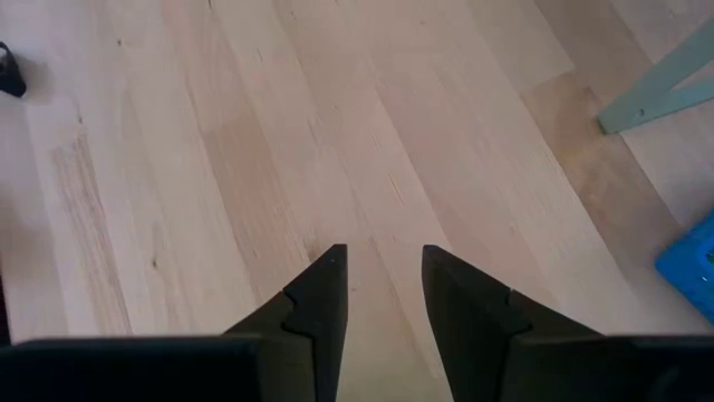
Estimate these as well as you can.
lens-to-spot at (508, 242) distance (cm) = 24
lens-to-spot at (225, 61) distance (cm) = 30
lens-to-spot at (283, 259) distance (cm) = 26
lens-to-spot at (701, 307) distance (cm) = 21
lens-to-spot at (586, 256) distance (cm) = 24
